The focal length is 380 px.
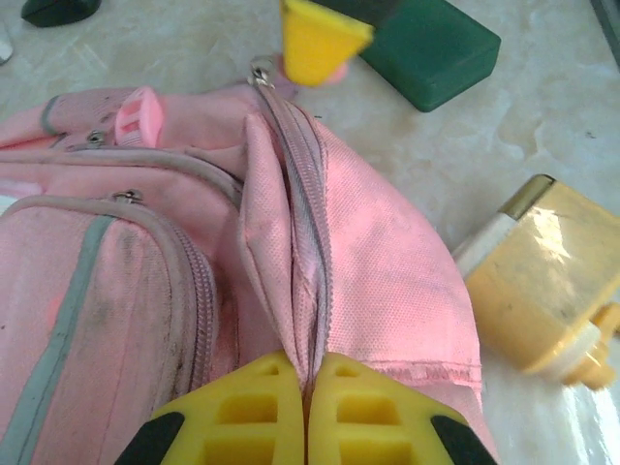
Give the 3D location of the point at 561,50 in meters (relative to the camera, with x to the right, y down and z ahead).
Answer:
(0.194, -0.139, 0.283)

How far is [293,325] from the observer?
88mm

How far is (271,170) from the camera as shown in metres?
0.113

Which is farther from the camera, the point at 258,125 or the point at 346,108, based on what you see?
the point at 346,108

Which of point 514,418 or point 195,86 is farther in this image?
point 195,86

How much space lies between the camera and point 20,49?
42.2 cm

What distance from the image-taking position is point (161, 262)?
129 millimetres

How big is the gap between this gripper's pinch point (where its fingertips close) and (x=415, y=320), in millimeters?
38

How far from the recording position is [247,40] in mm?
357

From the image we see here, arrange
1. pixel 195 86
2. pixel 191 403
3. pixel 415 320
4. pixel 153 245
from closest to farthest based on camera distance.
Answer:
pixel 191 403 → pixel 415 320 → pixel 153 245 → pixel 195 86

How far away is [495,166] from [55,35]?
474mm

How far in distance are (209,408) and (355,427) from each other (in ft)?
0.083

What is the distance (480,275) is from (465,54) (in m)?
0.172

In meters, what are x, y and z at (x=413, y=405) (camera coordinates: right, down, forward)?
(0.019, 0.030, 0.067)

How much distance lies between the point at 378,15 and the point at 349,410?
4.91 inches

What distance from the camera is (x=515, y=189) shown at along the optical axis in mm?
244

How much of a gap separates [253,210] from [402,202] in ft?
0.190

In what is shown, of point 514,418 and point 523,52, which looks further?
point 523,52

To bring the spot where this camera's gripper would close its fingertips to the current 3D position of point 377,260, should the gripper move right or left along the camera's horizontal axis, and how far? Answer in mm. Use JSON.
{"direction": "right", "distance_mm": 22}

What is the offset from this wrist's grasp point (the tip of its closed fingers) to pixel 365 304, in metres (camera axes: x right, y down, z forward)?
(0.017, -0.015, 0.013)

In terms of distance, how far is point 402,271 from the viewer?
4.63 inches

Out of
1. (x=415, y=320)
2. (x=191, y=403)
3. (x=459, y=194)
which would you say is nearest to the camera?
(x=191, y=403)

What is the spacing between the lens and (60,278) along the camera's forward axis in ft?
0.467

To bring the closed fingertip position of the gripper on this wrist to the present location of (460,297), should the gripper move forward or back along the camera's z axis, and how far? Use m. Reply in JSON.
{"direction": "forward", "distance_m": 0.034}

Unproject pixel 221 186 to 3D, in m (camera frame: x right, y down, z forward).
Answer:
(-0.029, -0.018, 0.137)

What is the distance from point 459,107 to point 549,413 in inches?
8.09

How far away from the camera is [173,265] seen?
0.127 m
